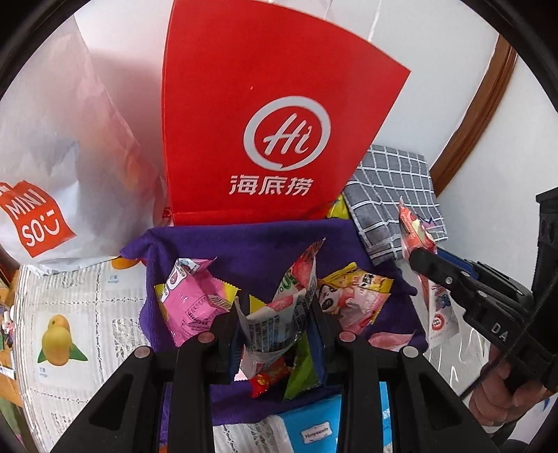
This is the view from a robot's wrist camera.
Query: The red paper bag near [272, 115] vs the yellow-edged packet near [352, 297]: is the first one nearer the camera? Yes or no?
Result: Yes.
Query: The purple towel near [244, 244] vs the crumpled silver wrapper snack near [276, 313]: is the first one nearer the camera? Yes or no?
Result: No.
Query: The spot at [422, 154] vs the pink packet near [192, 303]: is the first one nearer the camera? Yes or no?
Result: No.
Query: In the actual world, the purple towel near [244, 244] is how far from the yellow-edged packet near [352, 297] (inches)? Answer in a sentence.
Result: Between the purple towel near [244, 244] and the yellow-edged packet near [352, 297], the distance is 5.7 inches.
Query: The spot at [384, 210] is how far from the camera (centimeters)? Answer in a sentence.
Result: Looking through the camera, the spot at [384, 210] is about 31.7 centimeters away.
